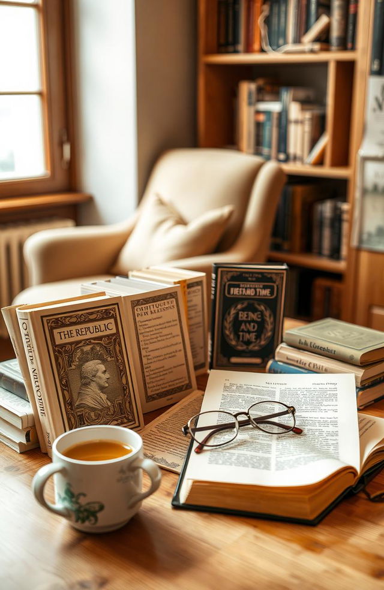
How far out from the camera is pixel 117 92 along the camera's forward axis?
2.85 metres

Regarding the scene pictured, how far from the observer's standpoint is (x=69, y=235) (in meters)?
2.46

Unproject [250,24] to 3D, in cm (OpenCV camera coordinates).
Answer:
(26, -119, 278)

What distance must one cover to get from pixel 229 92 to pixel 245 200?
894 millimetres

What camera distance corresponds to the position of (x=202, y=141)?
3004mm

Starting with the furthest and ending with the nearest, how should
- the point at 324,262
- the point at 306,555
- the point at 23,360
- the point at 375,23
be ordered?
the point at 324,262 > the point at 375,23 > the point at 23,360 > the point at 306,555

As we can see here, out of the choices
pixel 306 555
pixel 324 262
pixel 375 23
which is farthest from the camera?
pixel 324 262

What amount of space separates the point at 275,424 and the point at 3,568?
42cm

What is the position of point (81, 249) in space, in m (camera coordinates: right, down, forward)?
(-0.43, -0.18, 2.47)

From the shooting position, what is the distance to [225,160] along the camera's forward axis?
100 inches

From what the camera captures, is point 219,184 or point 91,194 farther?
point 91,194

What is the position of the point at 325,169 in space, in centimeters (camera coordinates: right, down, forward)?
(56, -52, 264)

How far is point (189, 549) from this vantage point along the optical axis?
0.75 m

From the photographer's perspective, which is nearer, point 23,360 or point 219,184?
point 23,360

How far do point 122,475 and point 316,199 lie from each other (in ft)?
7.52

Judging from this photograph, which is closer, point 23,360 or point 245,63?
point 23,360

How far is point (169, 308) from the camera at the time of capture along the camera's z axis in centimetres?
113

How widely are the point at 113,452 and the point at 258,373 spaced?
374mm

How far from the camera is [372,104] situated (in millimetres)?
2373

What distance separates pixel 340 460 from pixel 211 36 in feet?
8.16

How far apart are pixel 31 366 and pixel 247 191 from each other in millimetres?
1641

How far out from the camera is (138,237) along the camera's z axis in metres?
2.54

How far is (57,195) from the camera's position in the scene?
10.1ft
